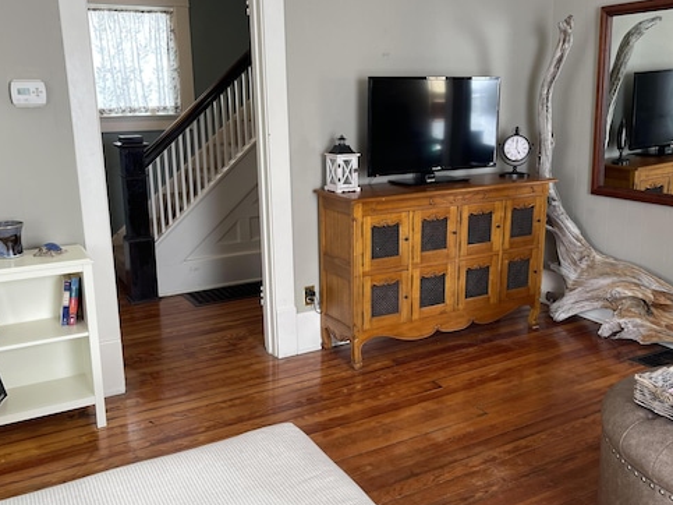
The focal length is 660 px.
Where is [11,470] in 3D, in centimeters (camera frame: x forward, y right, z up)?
(273, -133, -89)

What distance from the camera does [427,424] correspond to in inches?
121

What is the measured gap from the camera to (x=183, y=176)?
506 cm

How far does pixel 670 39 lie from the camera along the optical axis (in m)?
3.74

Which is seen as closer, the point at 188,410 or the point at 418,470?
the point at 418,470

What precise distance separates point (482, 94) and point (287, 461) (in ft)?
9.62

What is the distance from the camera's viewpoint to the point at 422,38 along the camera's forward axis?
4.00 meters

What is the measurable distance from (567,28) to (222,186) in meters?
2.74

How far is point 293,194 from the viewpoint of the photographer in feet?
12.4

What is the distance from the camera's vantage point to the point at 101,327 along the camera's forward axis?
10.9 feet

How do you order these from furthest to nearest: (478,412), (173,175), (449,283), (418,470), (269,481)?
(173,175), (449,283), (478,412), (418,470), (269,481)

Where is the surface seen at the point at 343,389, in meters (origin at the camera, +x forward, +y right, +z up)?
(3.46, 0.04, -0.71)

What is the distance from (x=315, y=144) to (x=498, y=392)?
1.69 m

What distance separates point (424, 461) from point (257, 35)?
2295 mm

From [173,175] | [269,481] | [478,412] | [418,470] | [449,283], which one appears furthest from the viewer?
[173,175]

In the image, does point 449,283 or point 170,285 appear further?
point 170,285

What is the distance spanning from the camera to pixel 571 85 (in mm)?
4397

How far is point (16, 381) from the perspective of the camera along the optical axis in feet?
10.4

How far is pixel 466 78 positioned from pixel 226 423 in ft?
7.91

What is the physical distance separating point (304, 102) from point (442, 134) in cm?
88

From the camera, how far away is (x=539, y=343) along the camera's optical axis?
4035 millimetres

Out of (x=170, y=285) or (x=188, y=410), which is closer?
(x=188, y=410)

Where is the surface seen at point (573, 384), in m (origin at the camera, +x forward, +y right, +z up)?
(3.47, 1.24, -0.69)
